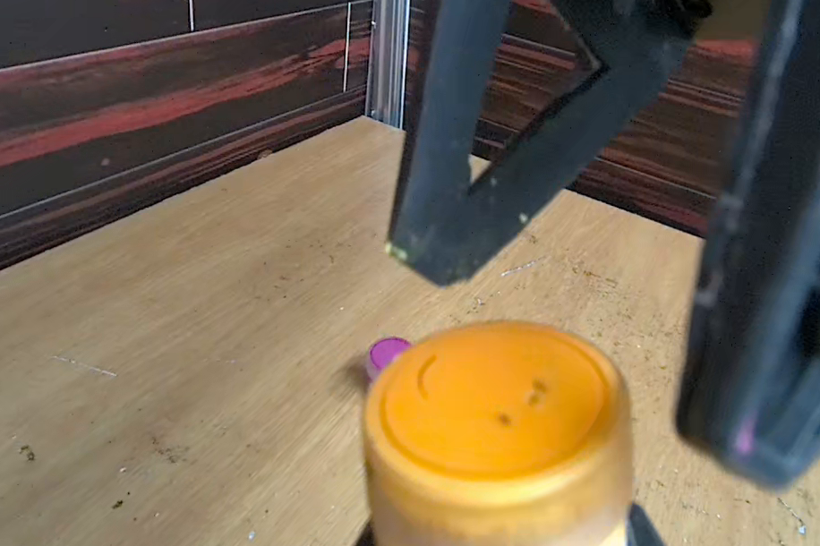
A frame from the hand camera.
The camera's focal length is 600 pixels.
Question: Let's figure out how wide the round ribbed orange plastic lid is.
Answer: 29 mm

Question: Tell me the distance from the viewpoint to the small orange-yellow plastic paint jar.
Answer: 64 mm

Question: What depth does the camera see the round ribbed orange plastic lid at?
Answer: 73 mm

